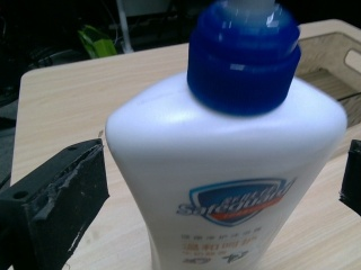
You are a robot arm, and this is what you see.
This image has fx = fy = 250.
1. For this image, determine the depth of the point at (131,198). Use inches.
11.3in
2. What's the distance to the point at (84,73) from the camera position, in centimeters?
47.7cm
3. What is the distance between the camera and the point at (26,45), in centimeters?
175.7cm
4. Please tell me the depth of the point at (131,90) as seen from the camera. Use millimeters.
437mm
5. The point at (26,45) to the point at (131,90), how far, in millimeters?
1715mm
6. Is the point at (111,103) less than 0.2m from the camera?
no
